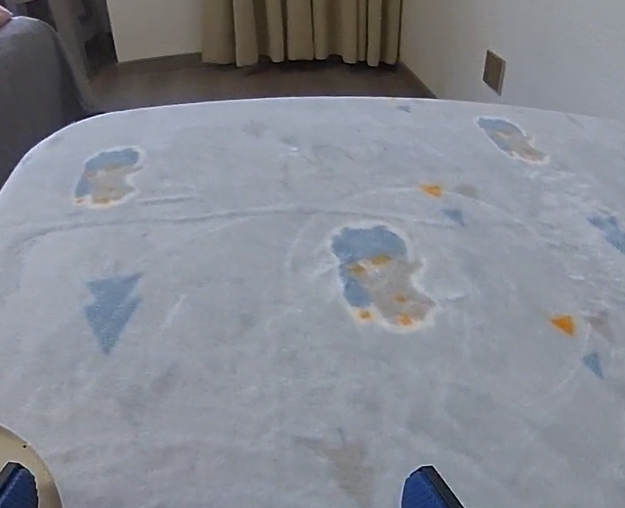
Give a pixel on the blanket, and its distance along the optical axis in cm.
(387, 360), 23.1cm

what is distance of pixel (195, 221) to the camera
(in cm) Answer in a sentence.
Along the camera's viewing axis, pixel (195, 221) is 30.8cm out.

